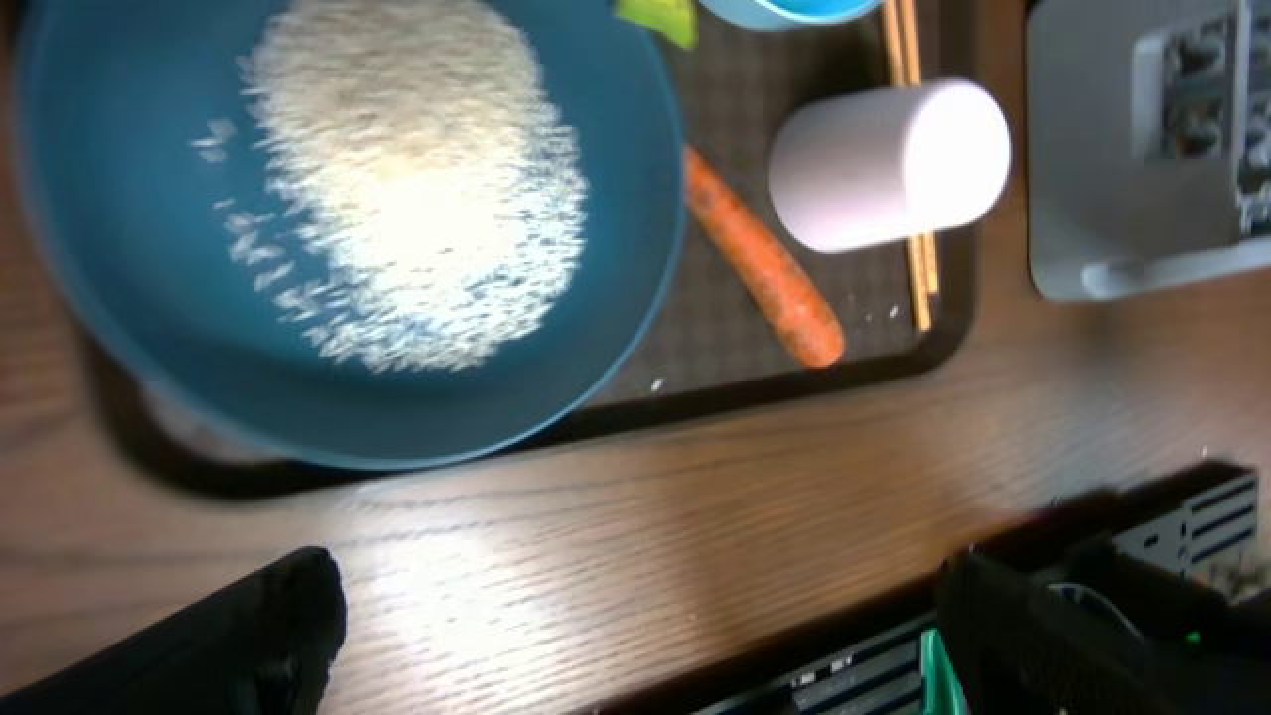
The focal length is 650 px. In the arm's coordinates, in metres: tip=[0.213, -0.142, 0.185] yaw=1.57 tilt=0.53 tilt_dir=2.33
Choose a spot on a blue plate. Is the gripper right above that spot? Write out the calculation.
Blue plate: at (130, 72)
Going straight down, the gripper lands at: (464, 400)
Gap right in the image ≈ -0.102 m
Gap up in the image ≈ 0.111 m
Image right, in the arm's axes = (cos(yaw), sin(yaw)) = (cos(1.57), sin(1.57)) = (0.001, 1.000)
Image up, in the arm's axes = (-sin(yaw), cos(yaw)) = (-1.000, 0.001)
Move = gap right × image right + gap up × image up = -0.102 × (0.001, 1.000) + 0.111 × (-1.000, 0.001) = (-0.111, -0.102) m
Target = tip + move = (0.213, -0.142) + (-0.111, -0.102) = (0.102, -0.244) m
Distance to move = √((-0.111)² + (-0.102)²) = 0.151 m
Lined up (within 0.02 m)? 0.151 ≥ 0.02, so no
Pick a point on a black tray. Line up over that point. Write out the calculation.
Black tray: at (831, 56)
Going straight down, the gripper lands at: (464, 400)
Gap right in the image ≈ 0.185 m
Gap up in the image ≈ 0.164 m
Image right, in the arm's axes = (cos(yaw), sin(yaw)) = (cos(1.57), sin(1.57)) = (0.001, 1.000)
Image up, in the arm's axes = (-sin(yaw), cos(yaw)) = (-1.000, 0.001)
Move = gap right × image right + gap up × image up = 0.185 × (0.001, 1.000) + 0.164 × (-1.000, 0.001) = (-0.164, 0.185) m
Target = tip + move = (0.213, -0.142) + (-0.164, 0.185) = (0.049, 0.043) m
Distance to move = √((-0.164)² + 0.185²) = 0.247 m
Lined up before moving (within 0.02 m)? 0.247 ≥ 0.02, so no
